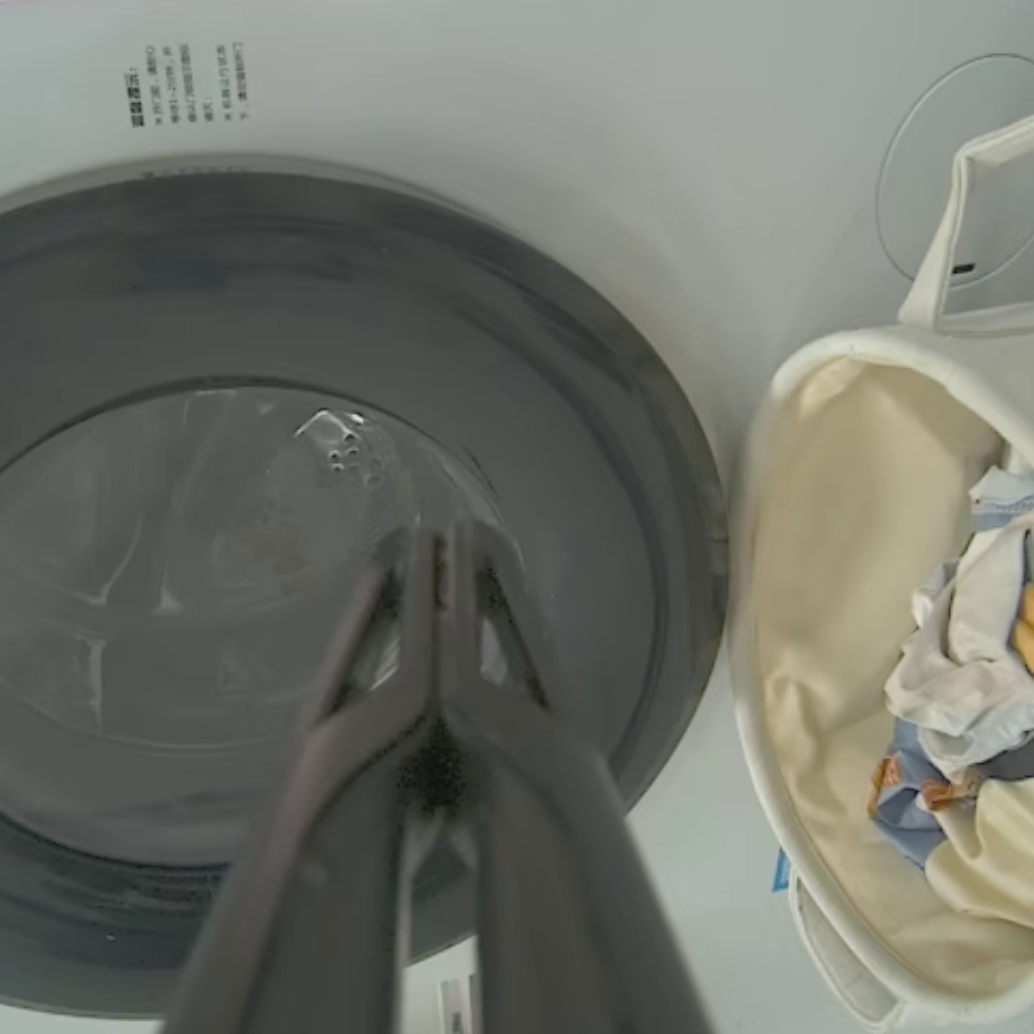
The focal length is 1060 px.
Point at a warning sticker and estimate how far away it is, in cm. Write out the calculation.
Pixel: (186, 82)
Endpoints: (125, 88), (248, 79)
Size in the image = √((248 − 125)² + (88 − 79)²) = 123 px
Real size ≈ 4.7 cm
Distance from the camera = focal length × real size / size in the image = 1060 × 4.7 / 123 = 40.5 cm
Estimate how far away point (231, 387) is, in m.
0.45
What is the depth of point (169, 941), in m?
0.56
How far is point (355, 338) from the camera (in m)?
0.44
